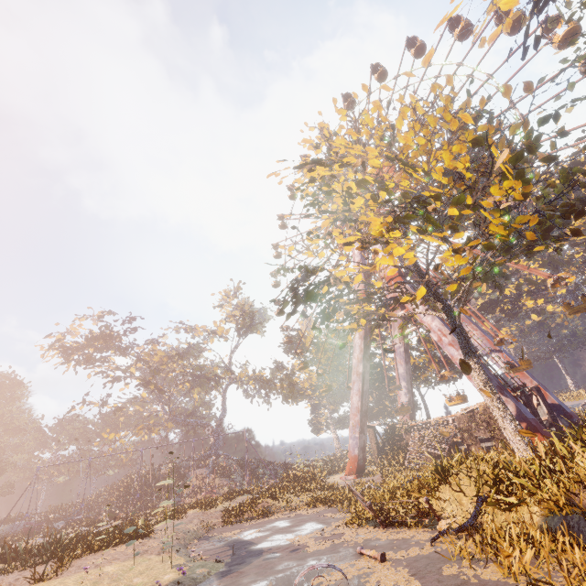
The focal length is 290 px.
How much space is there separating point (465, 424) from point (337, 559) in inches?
715

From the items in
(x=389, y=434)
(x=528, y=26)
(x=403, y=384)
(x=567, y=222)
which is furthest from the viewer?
(x=403, y=384)

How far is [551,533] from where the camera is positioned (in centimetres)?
623

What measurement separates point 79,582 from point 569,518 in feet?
40.8

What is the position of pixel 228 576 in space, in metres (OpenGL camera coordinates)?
(-1.80, -7.92, -8.19)

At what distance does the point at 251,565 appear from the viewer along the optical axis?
28.8 ft

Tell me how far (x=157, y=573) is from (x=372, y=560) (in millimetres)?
6486

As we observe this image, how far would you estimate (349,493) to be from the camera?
17.2 meters

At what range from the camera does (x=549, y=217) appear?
9.70 meters

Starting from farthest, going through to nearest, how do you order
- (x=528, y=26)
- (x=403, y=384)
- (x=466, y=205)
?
(x=403, y=384) → (x=528, y=26) → (x=466, y=205)

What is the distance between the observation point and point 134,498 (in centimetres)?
3578

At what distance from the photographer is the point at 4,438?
63.4m

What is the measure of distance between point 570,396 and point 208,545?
64.9 meters

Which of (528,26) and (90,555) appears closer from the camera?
(90,555)

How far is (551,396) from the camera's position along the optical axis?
22484 millimetres

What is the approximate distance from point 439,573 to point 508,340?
72.0 ft

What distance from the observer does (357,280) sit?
1263 cm

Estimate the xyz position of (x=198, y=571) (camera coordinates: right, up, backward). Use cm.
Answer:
(-280, -824, -866)

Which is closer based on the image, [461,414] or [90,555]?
[90,555]

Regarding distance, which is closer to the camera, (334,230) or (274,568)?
(274,568)

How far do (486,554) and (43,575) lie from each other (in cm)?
1246

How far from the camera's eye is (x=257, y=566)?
859 centimetres

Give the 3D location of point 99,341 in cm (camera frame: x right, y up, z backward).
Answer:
(-2611, -660, -3950)
